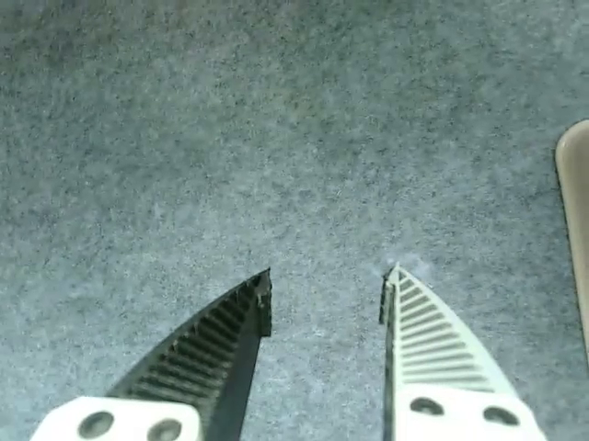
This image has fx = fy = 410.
the spot at pixel 454,219 distance to camera (cm):
22.4
distance from camera to the spot at pixel 559,114 (cm):
21.4
the spot at pixel 565,410 or the spot at pixel 161,100 nearer camera:
spot at pixel 565,410
the spot at pixel 341,331 camera range (cm):
23.6
camera range to the spot at pixel 432,173 (cm):
22.6
the spot at pixel 540,22 range from camera (cm):
21.5
the spot at pixel 454,219–the spot at pixel 565,410 distance (cm):
11.4
straight-line distance the spot at pixel 540,22 to the spot at pixel 161,100 (cm):
21.5
